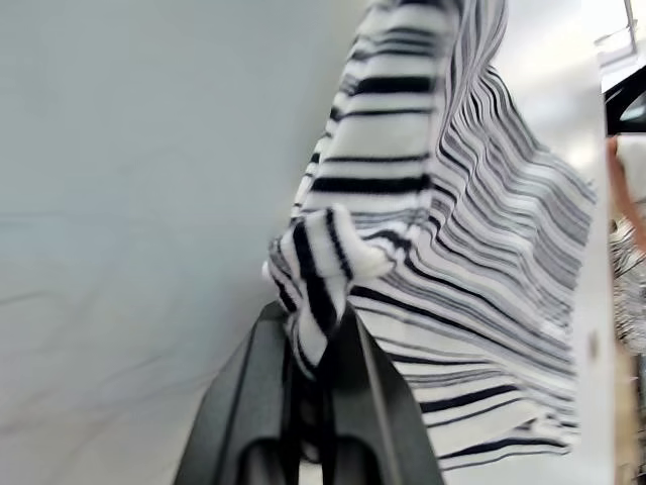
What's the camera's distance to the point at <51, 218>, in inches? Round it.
3 in.
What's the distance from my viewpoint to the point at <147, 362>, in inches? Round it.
3 in.
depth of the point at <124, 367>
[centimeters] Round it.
8 cm.
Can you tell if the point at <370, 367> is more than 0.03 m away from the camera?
Yep.
